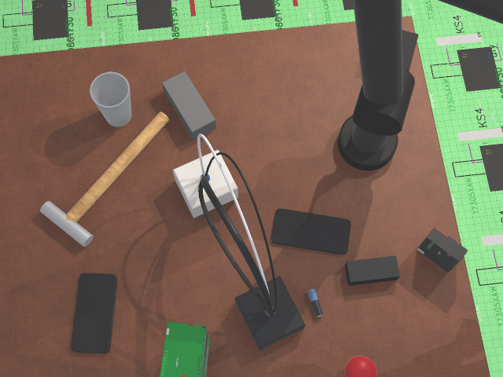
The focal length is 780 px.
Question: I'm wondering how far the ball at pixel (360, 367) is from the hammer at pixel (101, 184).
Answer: Around 0.59 meters

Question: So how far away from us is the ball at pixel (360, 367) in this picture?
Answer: Around 1.34 meters

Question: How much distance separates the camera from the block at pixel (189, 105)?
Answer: Around 1.52 meters

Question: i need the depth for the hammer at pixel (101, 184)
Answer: Around 1.48 meters

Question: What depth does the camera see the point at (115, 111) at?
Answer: Around 1.46 meters

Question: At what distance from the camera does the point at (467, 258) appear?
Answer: Around 2.26 meters

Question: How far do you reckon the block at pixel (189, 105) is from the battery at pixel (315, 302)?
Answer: Around 0.45 meters

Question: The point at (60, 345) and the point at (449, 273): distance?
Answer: Around 0.73 meters

